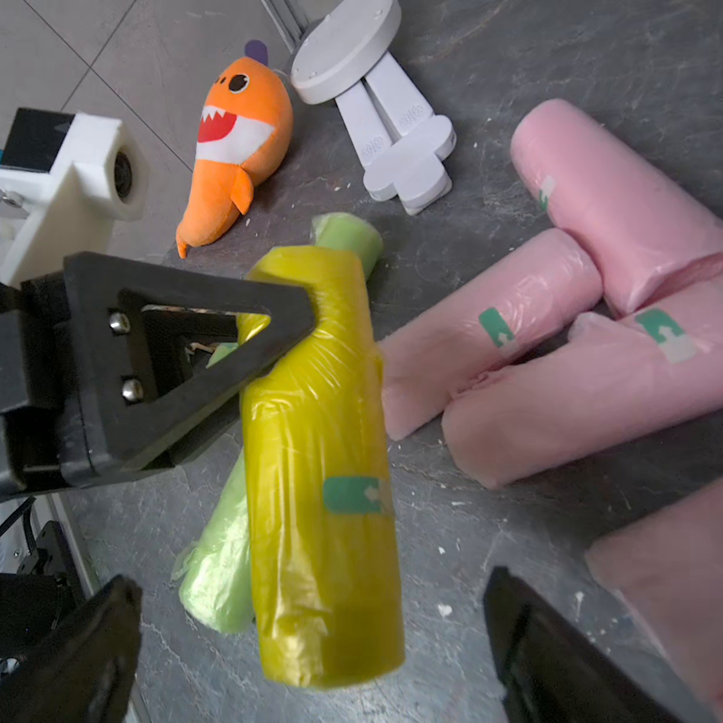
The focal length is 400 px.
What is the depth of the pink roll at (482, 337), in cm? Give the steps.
Actual size ≈ 5.0 cm
Endpoints: (452, 293), (502, 365)
Size in pixels = sqrt((502 - 452)^2 + (365 - 293)^2) = 88 px
Depth = focal length * actual size / size in pixels = 400 * 5.0 / 88 = 22.7 cm
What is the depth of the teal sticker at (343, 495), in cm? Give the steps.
Actual size ≈ 1.9 cm
Endpoints: (323, 495), (381, 495)
Size in pixels = 381 - 323 = 58 px
Depth = focal length * actual size / size in pixels = 400 * 1.9 / 58 = 13.1 cm
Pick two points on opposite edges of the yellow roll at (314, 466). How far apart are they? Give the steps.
Actual size ≈ 4.7 cm
Endpoints: (246, 472), (387, 460)
Size in pixels = sqrt((387 - 246)^2 + (472 - 460)^2) = 142 px
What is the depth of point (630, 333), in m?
0.177
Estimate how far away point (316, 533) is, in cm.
12.1
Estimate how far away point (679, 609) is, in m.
0.137
